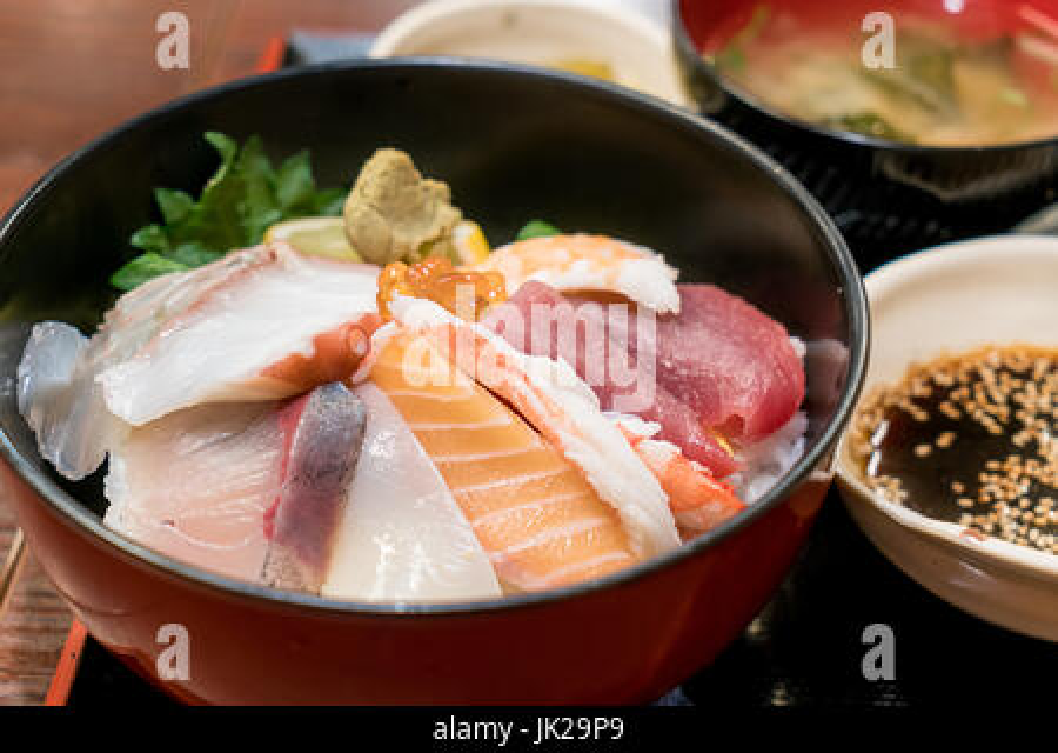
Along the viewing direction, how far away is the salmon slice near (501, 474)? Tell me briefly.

About 12.3 inches.

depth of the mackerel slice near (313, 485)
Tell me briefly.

The depth is 11.9 inches.

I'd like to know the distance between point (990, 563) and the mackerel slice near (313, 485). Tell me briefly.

It comes to 5.5 inches.

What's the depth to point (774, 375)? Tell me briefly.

Estimated at 13.5 inches.

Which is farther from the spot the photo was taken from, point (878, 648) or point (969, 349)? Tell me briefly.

point (969, 349)

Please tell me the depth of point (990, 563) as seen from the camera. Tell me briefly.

Its depth is about 13.4 inches.

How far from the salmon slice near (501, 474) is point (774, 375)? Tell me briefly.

Roughly 2.6 inches in a straight line.

